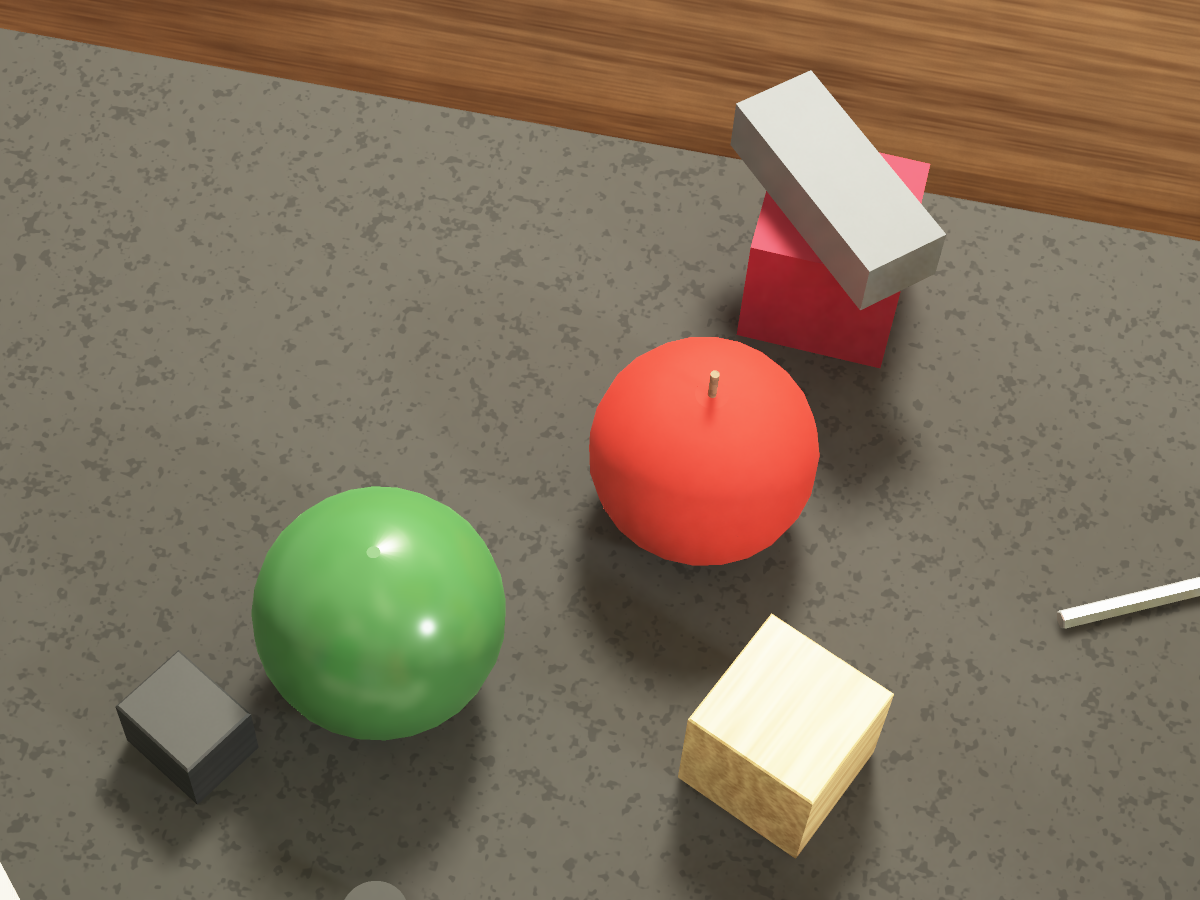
[request] depth of the block at (836, 189)
Answer in inches. No need to be exact. Number only.
[reply] 26
[request] Give the depth of the cube at (783, 735) relative to the camera. Answer in inches. No need to be exact. Number only.
[reply] 23
[request] What depth does the camera see the ball at (378, 613) at? Answer in inches. No need to be exact. Number only.
[reply] 23
[request] Work out how far point (495, 267) is from the camera's viewpoint. Answer in inches. No need to be exact. Number only.
[reply] 28
[request] the camera and point (886, 143) less than 50 in apart?
[reply] Yes
[request] I want to know how far point (619, 645) is from the camera. Answer in inches. No need to be exact. Number only.
[reply] 25
[request] Check whether the distance from the camera to point (440, 514) is below 10 in.
[reply] No
